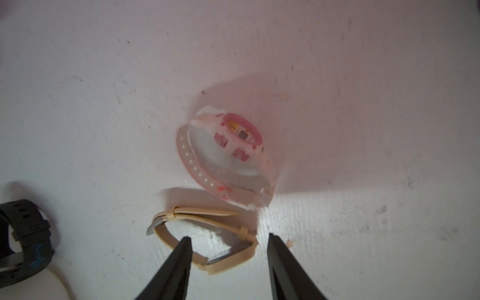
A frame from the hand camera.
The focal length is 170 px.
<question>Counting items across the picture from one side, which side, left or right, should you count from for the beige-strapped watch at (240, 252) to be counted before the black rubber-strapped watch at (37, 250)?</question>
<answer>right</answer>
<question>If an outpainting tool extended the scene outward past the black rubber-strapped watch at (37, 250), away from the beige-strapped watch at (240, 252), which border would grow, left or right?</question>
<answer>left</answer>
